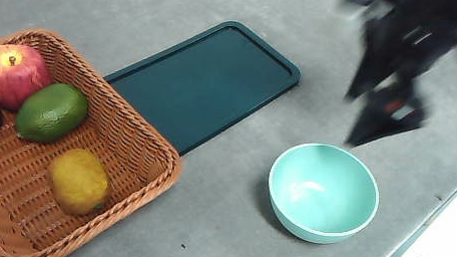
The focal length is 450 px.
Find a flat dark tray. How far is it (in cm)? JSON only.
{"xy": [206, 78], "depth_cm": 64.3}
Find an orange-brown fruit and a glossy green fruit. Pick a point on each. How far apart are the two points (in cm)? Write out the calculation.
Orange-brown fruit: at (80, 181), depth ≈ 45.7 cm
Glossy green fruit: at (51, 110), depth ≈ 50.2 cm
Gap in the image plane ≈ 9.0 cm
Depth gap = 50.2 - 45.7 = 4.5 cm
Total distance = sqrt(gap in the image plane^2 + depth gap^2) = sqrt(9.0^2 + 4.5^2) = 10.1 cm
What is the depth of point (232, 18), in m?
0.736
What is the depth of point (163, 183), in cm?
45.9
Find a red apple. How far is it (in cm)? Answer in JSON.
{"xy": [13, 73], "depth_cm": 50.5}
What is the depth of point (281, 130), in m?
0.606
